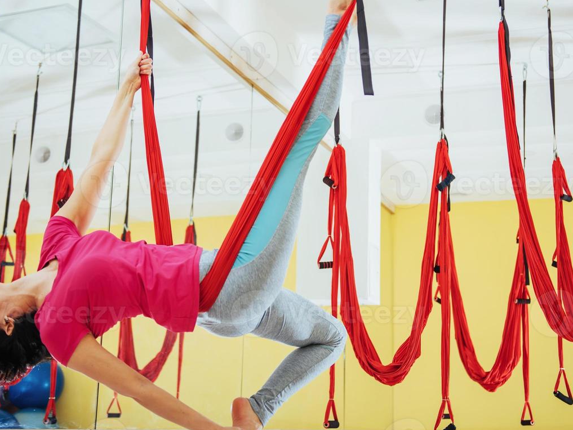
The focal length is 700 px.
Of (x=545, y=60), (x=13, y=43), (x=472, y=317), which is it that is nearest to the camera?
(x=13, y=43)

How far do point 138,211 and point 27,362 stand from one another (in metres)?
1.52

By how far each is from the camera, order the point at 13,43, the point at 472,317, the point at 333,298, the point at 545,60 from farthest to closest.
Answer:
the point at 472,317, the point at 545,60, the point at 333,298, the point at 13,43

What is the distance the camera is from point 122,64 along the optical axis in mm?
3180

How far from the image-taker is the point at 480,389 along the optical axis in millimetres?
6248

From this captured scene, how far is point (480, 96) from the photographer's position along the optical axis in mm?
5078

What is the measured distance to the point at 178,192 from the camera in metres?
3.78

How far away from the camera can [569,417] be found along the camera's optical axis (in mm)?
5976

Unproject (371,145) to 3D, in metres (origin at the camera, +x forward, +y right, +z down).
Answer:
(5.33, 0.64, -0.53)

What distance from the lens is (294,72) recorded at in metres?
4.43

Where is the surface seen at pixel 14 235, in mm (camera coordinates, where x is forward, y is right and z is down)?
(2571, -993, 74)

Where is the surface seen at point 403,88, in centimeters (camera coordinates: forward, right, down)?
(517, 87, -93)

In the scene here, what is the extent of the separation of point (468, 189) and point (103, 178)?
4942mm

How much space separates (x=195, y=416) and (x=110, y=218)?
163 cm

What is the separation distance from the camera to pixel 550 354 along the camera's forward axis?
6.13 m

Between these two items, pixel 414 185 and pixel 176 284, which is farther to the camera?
pixel 414 185

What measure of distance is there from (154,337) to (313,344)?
1.53 metres

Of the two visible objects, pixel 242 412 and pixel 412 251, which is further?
pixel 412 251

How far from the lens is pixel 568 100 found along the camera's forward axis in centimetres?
489

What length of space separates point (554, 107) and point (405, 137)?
183 cm

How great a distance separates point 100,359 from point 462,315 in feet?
6.88

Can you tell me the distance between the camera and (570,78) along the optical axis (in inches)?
191

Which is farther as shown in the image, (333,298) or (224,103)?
(224,103)
